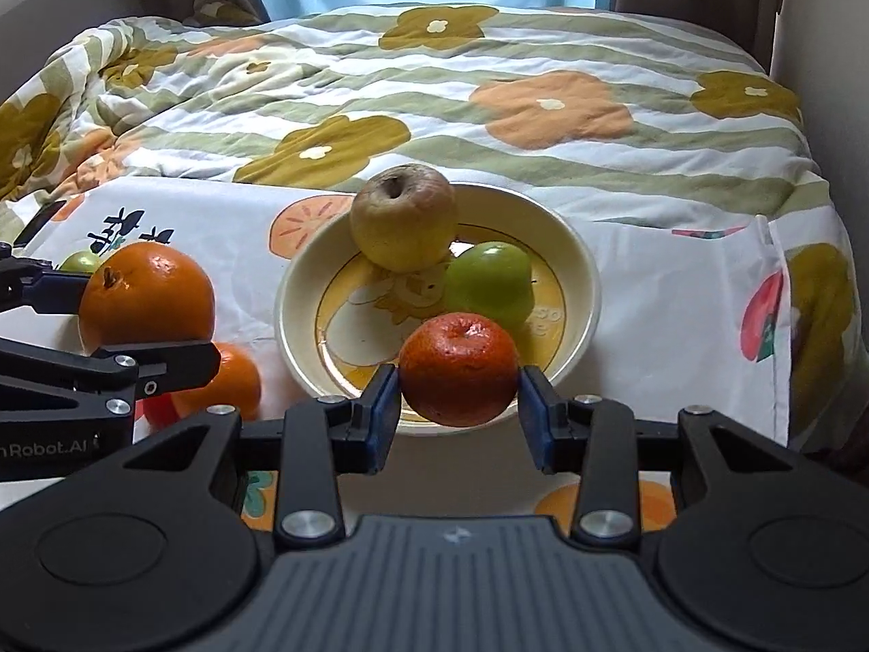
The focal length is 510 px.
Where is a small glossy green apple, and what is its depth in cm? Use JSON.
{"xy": [487, 282], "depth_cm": 28.3}
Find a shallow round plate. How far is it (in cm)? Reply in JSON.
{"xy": [344, 315], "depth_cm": 33.0}
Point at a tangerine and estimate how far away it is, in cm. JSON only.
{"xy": [147, 294], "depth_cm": 15.7}
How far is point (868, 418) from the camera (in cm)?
51.1
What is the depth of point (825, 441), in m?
0.540
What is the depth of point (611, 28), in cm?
104.9
